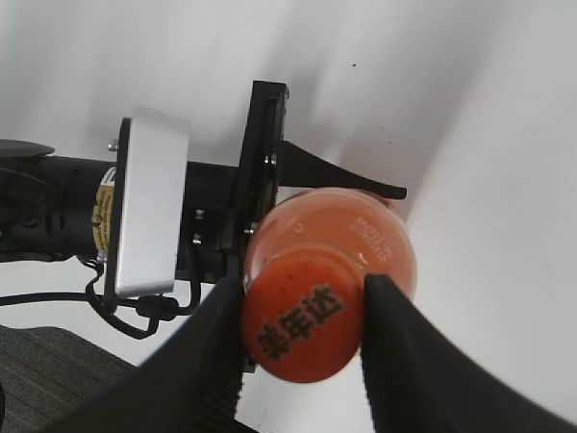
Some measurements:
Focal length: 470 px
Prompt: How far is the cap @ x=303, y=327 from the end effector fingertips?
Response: 1.2 centimetres

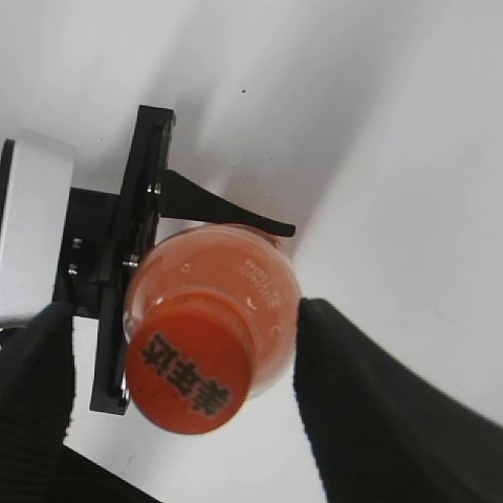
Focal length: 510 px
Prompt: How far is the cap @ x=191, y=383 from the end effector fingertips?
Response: 1.1 centimetres

